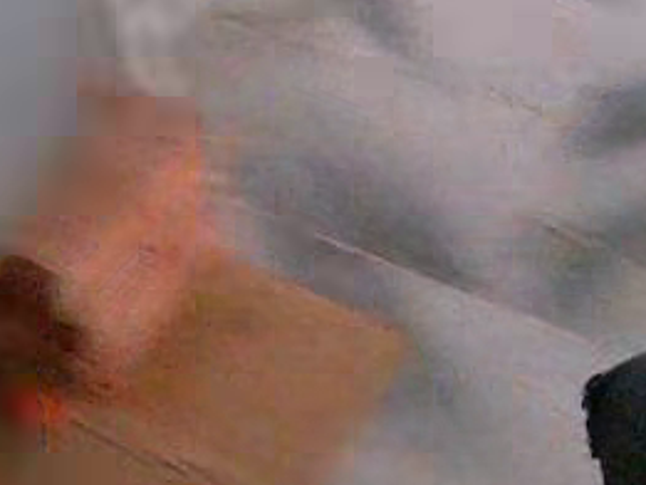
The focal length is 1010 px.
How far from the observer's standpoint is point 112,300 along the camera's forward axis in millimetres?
812

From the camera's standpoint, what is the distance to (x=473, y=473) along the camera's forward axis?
0.880 meters

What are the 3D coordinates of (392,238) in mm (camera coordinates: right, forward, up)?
(67, 1026, 2)

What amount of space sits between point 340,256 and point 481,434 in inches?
8.85

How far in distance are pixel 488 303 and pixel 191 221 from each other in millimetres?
300

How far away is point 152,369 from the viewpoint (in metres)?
0.900

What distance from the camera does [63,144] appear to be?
31.34 inches

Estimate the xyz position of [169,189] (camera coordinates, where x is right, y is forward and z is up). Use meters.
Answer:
(-0.130, 0.838, 0.044)

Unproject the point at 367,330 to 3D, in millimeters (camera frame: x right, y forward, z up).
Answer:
(40, 949, -83)

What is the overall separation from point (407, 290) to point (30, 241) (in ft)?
1.254

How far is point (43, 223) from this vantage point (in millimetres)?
777

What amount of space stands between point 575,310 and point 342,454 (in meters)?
0.277

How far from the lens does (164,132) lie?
84.7cm

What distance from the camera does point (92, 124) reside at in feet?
2.737

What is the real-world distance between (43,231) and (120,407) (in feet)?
0.623

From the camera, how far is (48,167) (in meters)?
0.785

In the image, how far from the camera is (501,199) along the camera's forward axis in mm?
1074

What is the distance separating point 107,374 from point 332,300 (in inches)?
9.08
